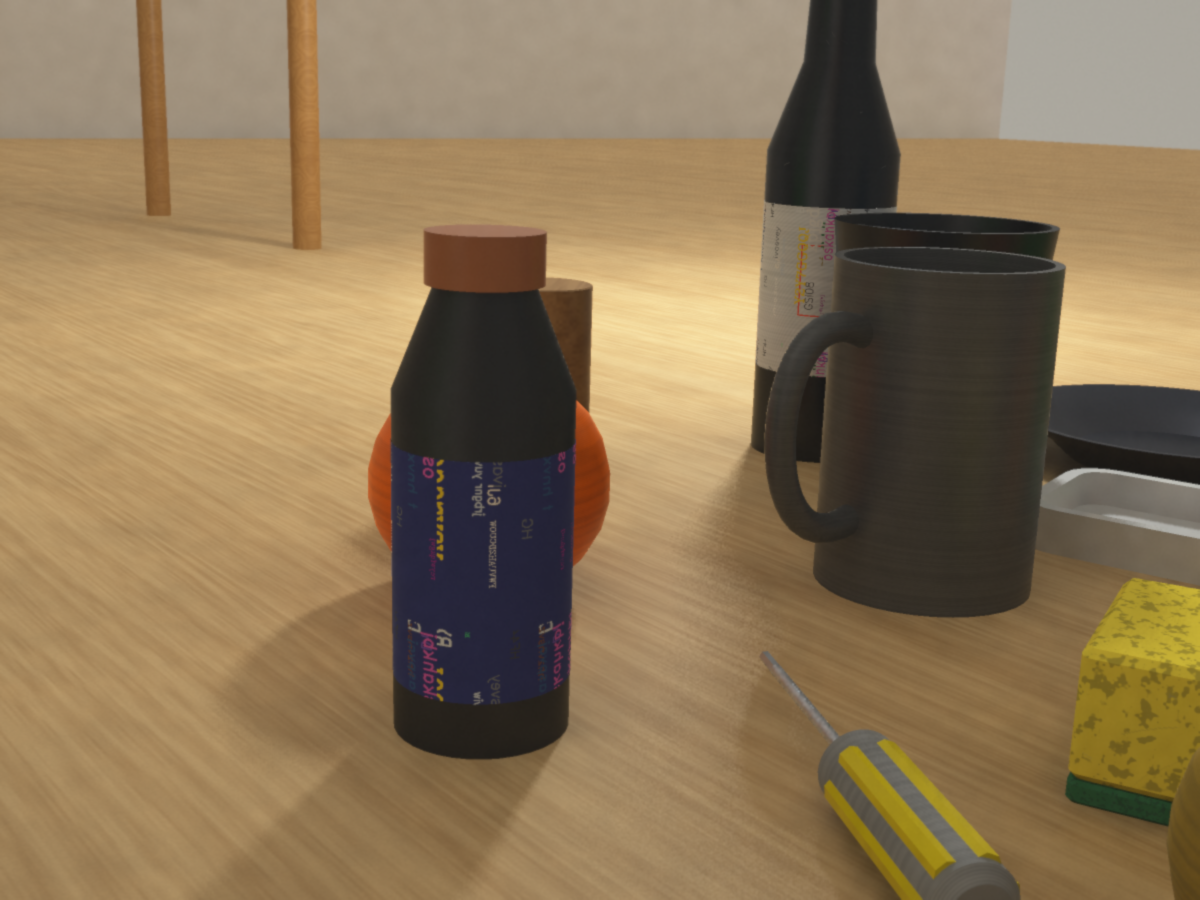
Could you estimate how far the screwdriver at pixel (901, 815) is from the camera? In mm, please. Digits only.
295
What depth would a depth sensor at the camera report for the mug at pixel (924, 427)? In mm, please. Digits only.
449
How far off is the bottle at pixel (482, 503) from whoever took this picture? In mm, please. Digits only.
340
